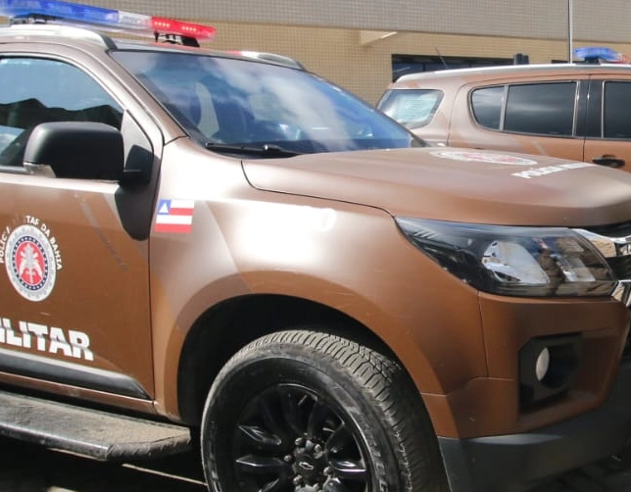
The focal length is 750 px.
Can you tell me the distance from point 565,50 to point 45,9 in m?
16.0

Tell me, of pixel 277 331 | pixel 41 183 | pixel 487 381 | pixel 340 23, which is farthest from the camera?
pixel 340 23

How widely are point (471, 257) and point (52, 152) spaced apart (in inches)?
50.7

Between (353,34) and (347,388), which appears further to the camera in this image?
(353,34)

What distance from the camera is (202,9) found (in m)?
13.3

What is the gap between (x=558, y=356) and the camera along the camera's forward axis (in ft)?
6.66

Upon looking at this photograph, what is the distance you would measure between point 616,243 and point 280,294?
1.00 m

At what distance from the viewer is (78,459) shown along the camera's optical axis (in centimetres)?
366

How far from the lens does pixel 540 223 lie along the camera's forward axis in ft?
6.60

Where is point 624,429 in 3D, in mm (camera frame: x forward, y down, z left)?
(2078, 534, -894)

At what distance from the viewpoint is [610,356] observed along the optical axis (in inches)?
80.4

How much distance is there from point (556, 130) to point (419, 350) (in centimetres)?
406

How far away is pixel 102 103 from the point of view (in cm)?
281

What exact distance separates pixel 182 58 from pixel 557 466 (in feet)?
6.88

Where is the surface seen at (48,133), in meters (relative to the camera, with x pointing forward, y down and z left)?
(2.35, -0.34, 0.78)

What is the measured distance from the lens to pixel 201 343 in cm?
252

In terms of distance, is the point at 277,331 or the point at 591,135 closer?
the point at 277,331

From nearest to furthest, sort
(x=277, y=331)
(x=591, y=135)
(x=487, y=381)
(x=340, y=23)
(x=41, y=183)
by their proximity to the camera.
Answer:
(x=487, y=381) < (x=277, y=331) < (x=41, y=183) < (x=591, y=135) < (x=340, y=23)

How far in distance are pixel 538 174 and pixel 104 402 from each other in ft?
5.64

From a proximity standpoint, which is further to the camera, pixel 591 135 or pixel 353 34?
pixel 353 34

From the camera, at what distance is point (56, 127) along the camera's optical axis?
2354 millimetres

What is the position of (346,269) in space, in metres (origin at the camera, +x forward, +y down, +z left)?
(2.10, 0.06, -0.09)

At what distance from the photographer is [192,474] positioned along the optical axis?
334 centimetres
